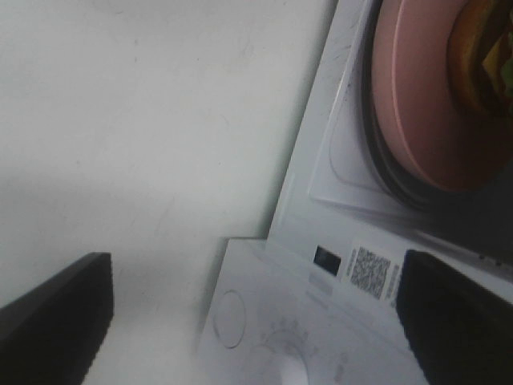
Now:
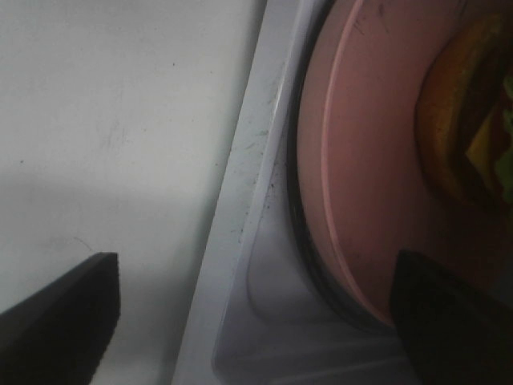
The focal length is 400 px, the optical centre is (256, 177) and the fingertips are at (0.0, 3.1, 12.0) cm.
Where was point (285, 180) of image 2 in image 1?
[358, 81]
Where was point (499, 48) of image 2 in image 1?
out of view
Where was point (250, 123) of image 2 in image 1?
[335, 43]
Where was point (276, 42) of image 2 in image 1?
out of view
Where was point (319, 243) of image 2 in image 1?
[383, 117]
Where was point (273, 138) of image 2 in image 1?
[354, 50]
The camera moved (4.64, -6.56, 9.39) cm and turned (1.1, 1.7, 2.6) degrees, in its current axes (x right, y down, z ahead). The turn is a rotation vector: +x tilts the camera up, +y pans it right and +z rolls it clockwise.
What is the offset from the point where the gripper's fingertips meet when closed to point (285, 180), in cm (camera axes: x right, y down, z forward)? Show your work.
Match in image 1: (358, 81)
Lens distortion: small
Without the rotation = (358, 81) rotated by (-1.1, -1.7, -2.6) degrees = (341, 86)
Disparity in y = 86 − 180 = -94 px
Pixels from centre = 86 − 177 = -91 px
Depth = (focal length × move down − pixels from centre × move ahead) ÷ disparity = (400 × (-6.56) − (-91) × 9.39) ÷ (-94) = (-2624 − (-854.49)) ÷ (-94) = -1769.51 ÷ (-94) = 18.8 cm
Right of the camera = (x − centre x) × depth ÷ focal length = (285 − 256) × 18.8 ÷ 400 = 1.4 cm
Down from the camera = (y − centre y) × depth ÷ focal length = (180 − 177) × 18.8 ÷ 400 = 0.1 cm
Offset = (right, down, depth) − fingertips = (1.4, 0.1, 18.8) − (0.0, 3.1, 12.0) = (1.4, -3.0, 6.8) cm
Between the fingers? no
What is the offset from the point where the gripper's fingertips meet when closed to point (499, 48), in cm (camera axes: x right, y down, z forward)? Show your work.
Match in image 1: out of view, so can't triangulate
Depth ≈ 19.6 cm
Right of the camera = (x − centre x) × depth ÷ focal length = (499 − 256) × 19.6 ÷ 400 = 11.9 cm
Down from the camera = (y − centre y) × depth ÷ focal length = (48 − 177) × 19.6 ÷ 400 = -6.3 cm
Offset = (right, down, depth) − fingertips = (11.9, -6.3, 19.6) − (0.0, 3.1, 12.0) = (11.9, -9.4, 7.6) cm
Between the fingers? no
